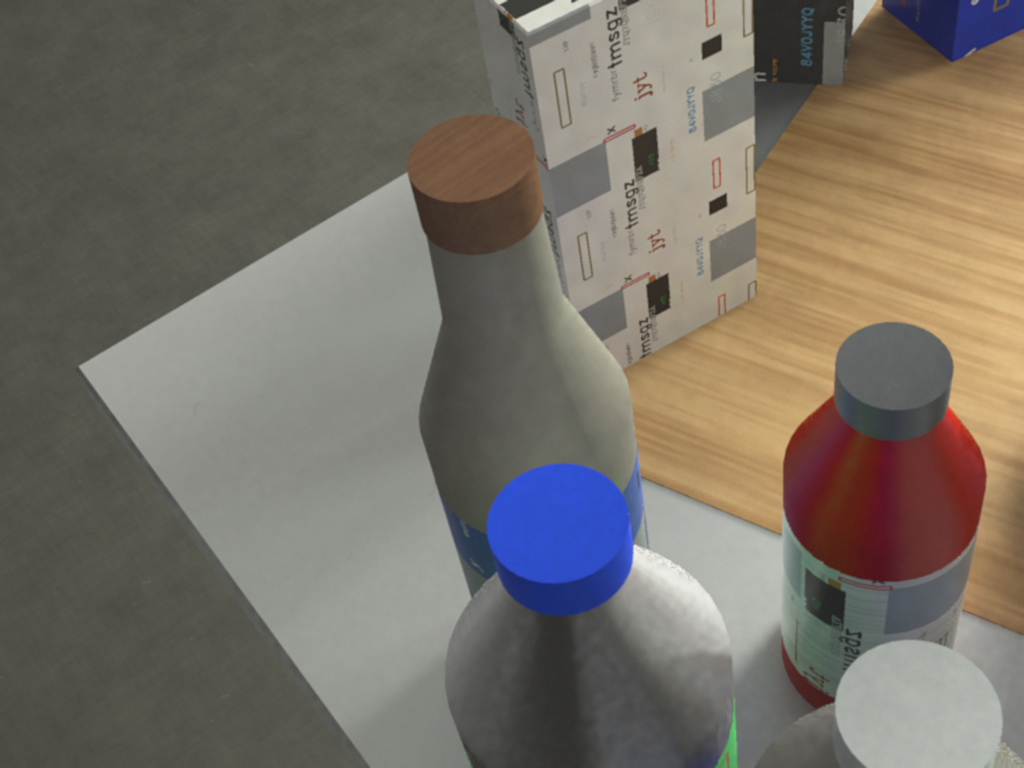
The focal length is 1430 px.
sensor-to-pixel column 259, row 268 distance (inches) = 26
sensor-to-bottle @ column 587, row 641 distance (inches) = 12
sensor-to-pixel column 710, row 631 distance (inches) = 13
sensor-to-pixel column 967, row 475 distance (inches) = 15
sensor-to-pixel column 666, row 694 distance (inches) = 13
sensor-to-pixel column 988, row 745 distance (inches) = 10
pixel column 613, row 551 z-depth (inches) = 12
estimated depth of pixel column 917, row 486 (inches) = 15
